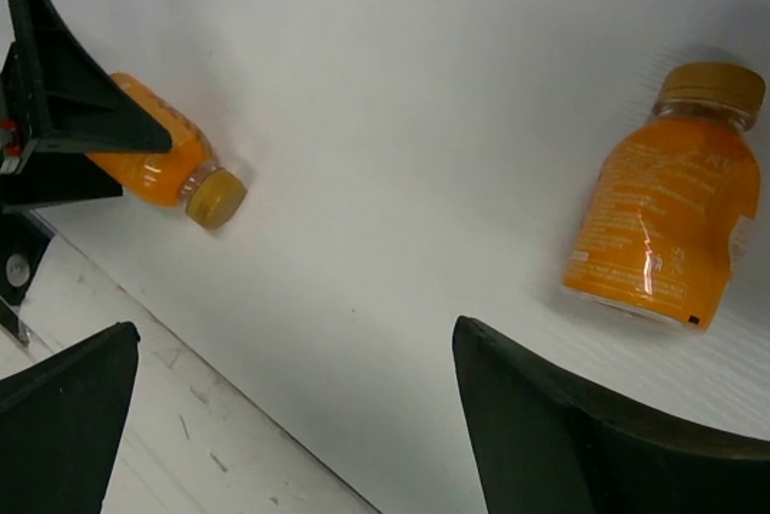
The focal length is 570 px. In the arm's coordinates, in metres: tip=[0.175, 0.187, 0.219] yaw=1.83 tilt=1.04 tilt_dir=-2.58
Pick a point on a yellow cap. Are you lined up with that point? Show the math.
Yellow cap: pixel (218, 196)
Where the gripper would land, going straight down: (466, 318)
Offset right in the picture ~ -0.147 m
Offset up in the picture ~ 0.080 m
Picture right, in the arm's axes = (cos(yaw), sin(yaw)) = (cos(1.83), sin(1.83)) = (-0.256, 0.967)
Picture up, in the arm's axes = (-sin(yaw), cos(yaw)) = (-0.967, -0.256)
Move = offset right * picture right + offset up * picture up = -0.147 * (-0.256, 0.967) + 0.080 * (-0.967, -0.256) = (-0.040, -0.163) m
Goal = tip + move = (0.175, 0.187) + (-0.040, -0.163) = (0.135, 0.024) m
Distance to move = sqrt((-0.040)**2 + (-0.163)**2) = 0.168 m
Lined up (within 0.02 m)? 0.168 >= 0.02, so no
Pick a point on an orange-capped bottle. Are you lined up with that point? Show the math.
Orange-capped bottle: pixel (183, 178)
Where the gripper would land, going straight down: (466, 318)
Offset right in the picture ~ -0.162 m
Offset up in the picture ~ 0.092 m
Picture right, in the arm's axes = (cos(yaw), sin(yaw)) = (cos(1.83), sin(1.83)) = (-0.256, 0.967)
Picture up, in the arm's axes = (-sin(yaw), cos(yaw)) = (-0.967, -0.256)
Move = offset right * picture right + offset up * picture up = -0.162 * (-0.256, 0.967) + 0.092 * (-0.967, -0.256) = (-0.047, -0.180) m
Goal = tip + move = (0.175, 0.187) + (-0.047, -0.180) = (0.128, 0.007) m
Distance to move = sqrt((-0.047)**2 + (-0.180)**2) = 0.186 m
Lined up (within 0.02 m)? 0.186 >= 0.02, so no
